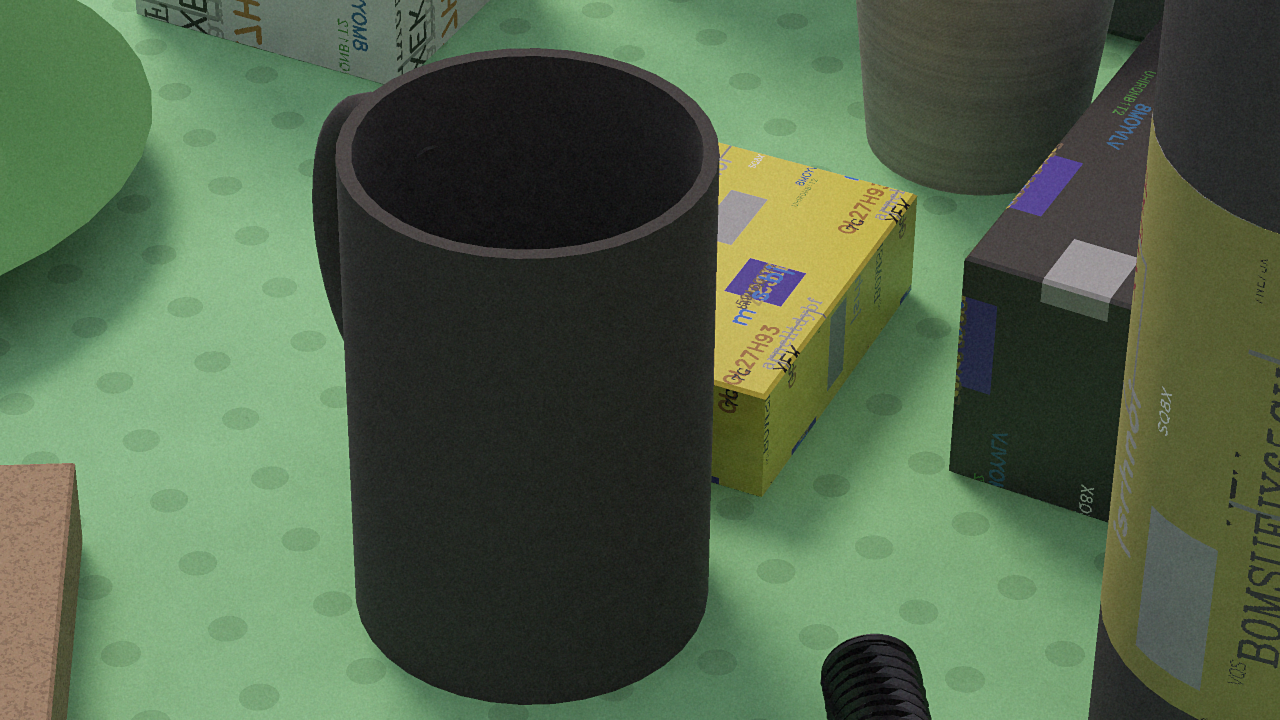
(1) Camera distance of the mug @ (525,366)? Use cm.
Solution: Depth: 70.6 cm.
(2) What is the true 3D distance from the surface at (630,76) to the mug @ (525,366)? Use cm.
Solution: Best guess: 7.1 cm.
(3) Between the surface at (565,552) and the surface at (842,605), how far is it? Use cm.
Solution: Best guess: 7.6 cm.
(4) If I'm looking through this camera, how far away is the surface at (630,76)? Use cm.
Solution: The surface at (630,76) sits about 74.4 cm away.
(5) what is distance of the surface at (766,353) to the camera
Use cm.
Solution: Around 80.6 cm.
(6) Estimate how far from the lens the surface at (193,703) is. Use cm.
Solution: It's roughly 75.6 cm from the lens.
(7) Depth check: which is nearer the camera, the surface at (340,363) or the surface at (565,552)?
Solution: I'd say the surface at (565,552).
